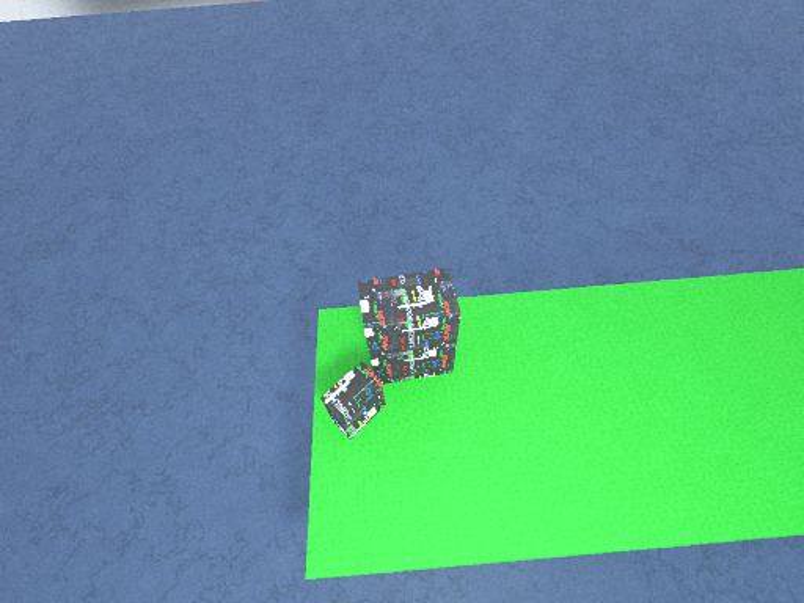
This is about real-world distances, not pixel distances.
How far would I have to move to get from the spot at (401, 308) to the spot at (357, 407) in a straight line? 8.0 inches.
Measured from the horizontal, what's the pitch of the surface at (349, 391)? 0 deg.
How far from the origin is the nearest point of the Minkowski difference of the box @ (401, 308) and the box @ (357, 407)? 0.6 inches.
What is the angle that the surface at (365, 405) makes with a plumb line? 1 deg.
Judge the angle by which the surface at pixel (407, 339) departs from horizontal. 90 deg.
